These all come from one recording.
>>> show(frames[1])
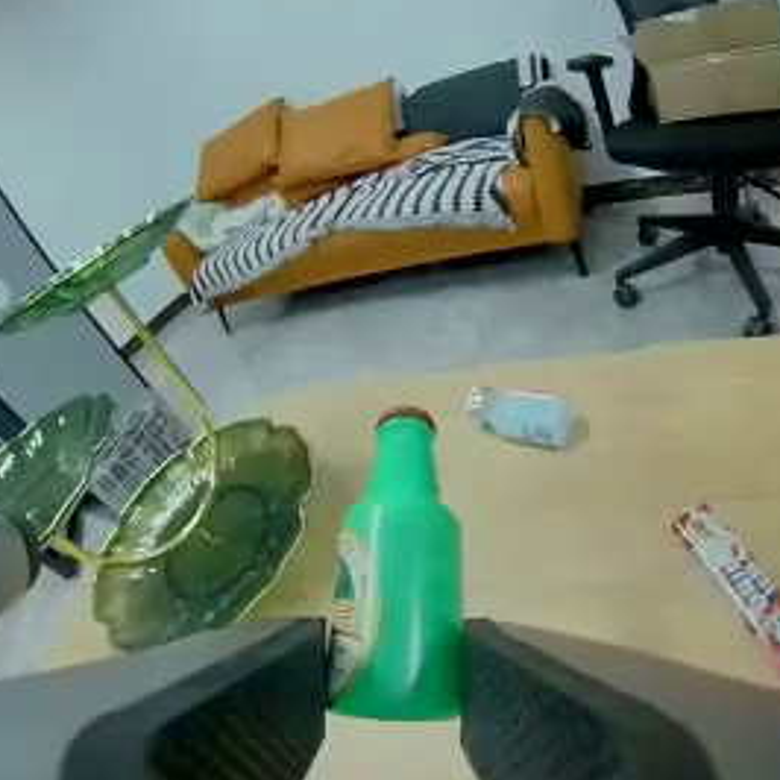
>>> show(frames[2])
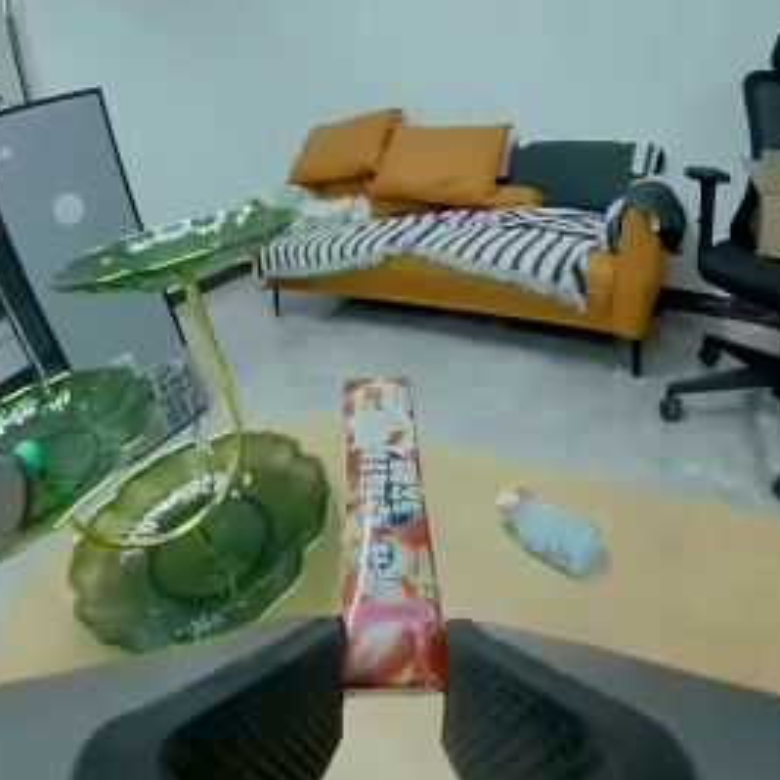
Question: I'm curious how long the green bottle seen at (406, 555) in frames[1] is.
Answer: Probably 8.5 cm.

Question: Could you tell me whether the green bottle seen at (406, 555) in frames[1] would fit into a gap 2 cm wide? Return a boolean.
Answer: false

